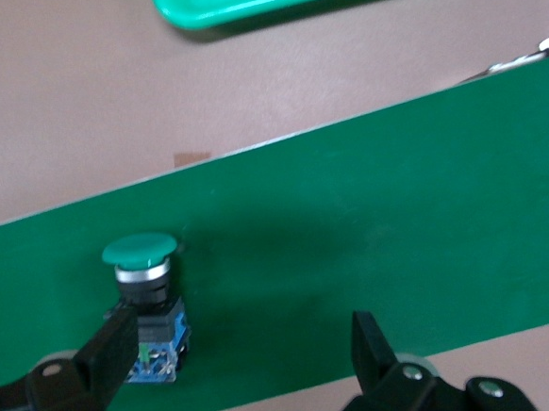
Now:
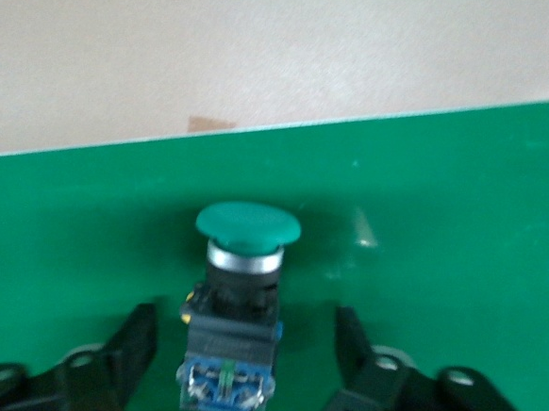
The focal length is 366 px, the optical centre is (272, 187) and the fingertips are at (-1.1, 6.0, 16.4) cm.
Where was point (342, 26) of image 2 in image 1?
[277, 62]
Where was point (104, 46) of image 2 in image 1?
[97, 114]
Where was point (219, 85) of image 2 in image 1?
[192, 125]
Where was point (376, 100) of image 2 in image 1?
[314, 113]
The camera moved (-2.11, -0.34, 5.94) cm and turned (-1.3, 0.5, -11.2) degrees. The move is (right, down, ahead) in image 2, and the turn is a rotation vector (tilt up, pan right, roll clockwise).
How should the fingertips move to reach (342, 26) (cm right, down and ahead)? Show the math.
Match in image 1: (277, 62)
Lens distortion: small
Corrected for the turn = (277, 62) rotated by (1.3, -0.5, 11.2) degrees = (299, 56)
Disparity in x = 299 - 342 = -43 px
Pixels from centre = 299 - 272 = 27 px
Depth = (focal length × move right - pixels from centre × move ahead) / disparity = (366 × (-2.11) - 27 × 5.94) / (-43) = (-772.26 - 160.38) / (-43) = -932.64 / (-43) = 21.7 cm
Right of the camera = (x - centre x) × depth / focal length = (342 - 272) × 21.7 / 366 = 4.2 cm
Down from the camera = (y - centre y) × depth / focal length = (26 - 187) × 21.7 / 366 = -9.5 cm
From the fingertips = (right, down, depth) - fingertips = (4.2, -9.5, 21.7) - (-1.1, 6.0, 16.4) = (5.3, -15.5, 5.3) cm
Between the fingers? no
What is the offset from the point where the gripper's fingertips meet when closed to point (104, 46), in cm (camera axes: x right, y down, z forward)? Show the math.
Match in image 1: (97, 114)
Lens distortion: small
Corrected for the turn = (97, 114) rotated by (1.3, -0.5, 11.2) degrees = (111, 72)
Disparity in y = 72 - 46 = 26 px
Pixels from centre = 72 - 187 = -115 px
Depth = (focal length × move down - pixels from centre × move ahead) / disparity = (366 × (-0.34) - (-115) × 5.94) / 26 = (-124.44 - (-683.1)) / 26 = 558.66 / 26 = 21.5 cm
Right of the camera = (x - centre x) × depth / focal length = (104 - 272) × 21.5 / 366 = -9.9 cm
Down from the camera = (y - centre y) × depth / focal length = (46 - 187) × 21.5 / 366 = -8.3 cm
From the fingertips = (right, down, depth) - fingertips = (-9.9, -8.3, 21.5) - (-1.1, 6.0, 16.4) = (-8.8, -14.3, 5.1) cm
Between the fingers? no
